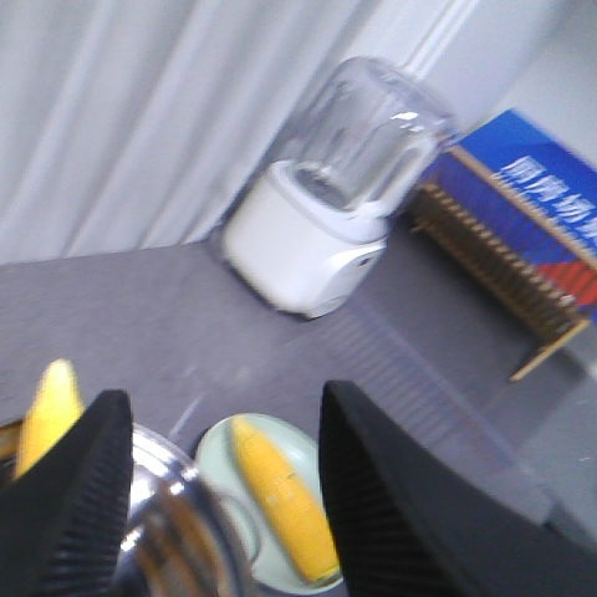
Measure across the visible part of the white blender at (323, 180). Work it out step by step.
Real size ~ 20.0 cm
Opposite edges: (275, 151), (387, 219)
Size in the image = sqrt((387 - 275)**2 + (219 - 151)**2) = 131 px
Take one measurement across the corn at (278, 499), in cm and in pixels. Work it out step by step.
Real size ~ 5.0 cm
Opposite edges: (262, 509), (304, 485)
Size in the image = sqrt((304 - 262)**2 + (509 - 485)**2) = 48 px
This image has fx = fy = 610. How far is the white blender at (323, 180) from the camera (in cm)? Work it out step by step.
Depth = focal length * real size / size in the image = 610 * 20.0 / 131 = 93.1 cm
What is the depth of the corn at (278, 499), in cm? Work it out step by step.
Depth = focal length * real size / size in the image = 610 * 5.0 / 48 = 63.5 cm
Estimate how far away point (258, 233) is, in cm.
92.5
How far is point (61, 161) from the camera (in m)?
0.721
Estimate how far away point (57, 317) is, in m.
0.740
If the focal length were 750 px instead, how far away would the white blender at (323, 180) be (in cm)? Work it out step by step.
Depth = focal length * real size / size in the image = 750 * 20.0 / 131 = 114.5 cm
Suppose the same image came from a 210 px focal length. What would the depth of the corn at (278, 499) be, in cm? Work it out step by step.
Depth = focal length * real size / size in the image = 210 * 5.0 / 48 = 21.9 cm
